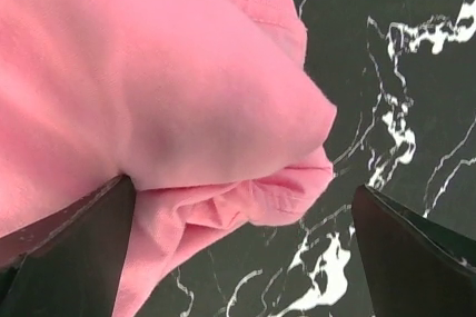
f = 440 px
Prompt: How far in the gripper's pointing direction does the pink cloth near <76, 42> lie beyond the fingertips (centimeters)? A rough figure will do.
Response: 2 cm

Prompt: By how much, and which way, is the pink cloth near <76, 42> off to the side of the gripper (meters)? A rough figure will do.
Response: Left 0.05 m

